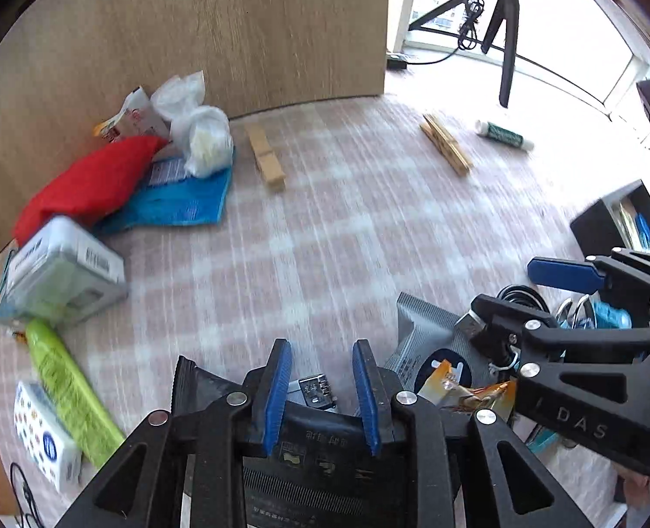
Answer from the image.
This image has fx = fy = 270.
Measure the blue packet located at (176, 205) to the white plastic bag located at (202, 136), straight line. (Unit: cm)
4.6 centimetres
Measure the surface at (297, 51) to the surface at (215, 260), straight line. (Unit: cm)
17.0 centimetres
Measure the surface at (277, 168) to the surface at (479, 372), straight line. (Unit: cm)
16.0 centimetres
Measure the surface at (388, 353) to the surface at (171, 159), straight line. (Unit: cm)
18.8 centimetres
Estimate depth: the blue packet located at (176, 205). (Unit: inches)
5.7 inches
